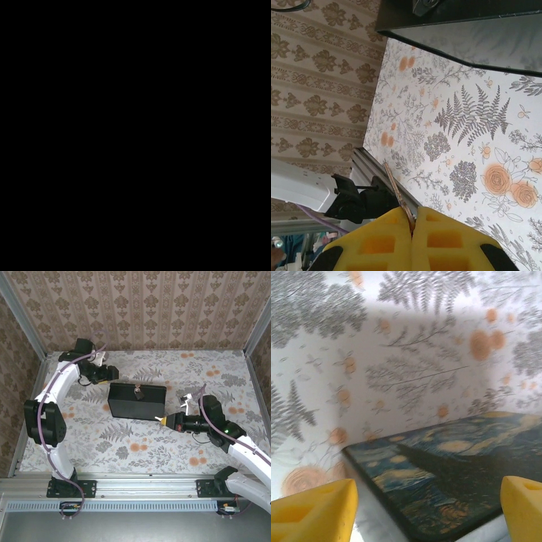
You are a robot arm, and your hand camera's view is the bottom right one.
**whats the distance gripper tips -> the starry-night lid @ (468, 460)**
about 8.7 centimetres

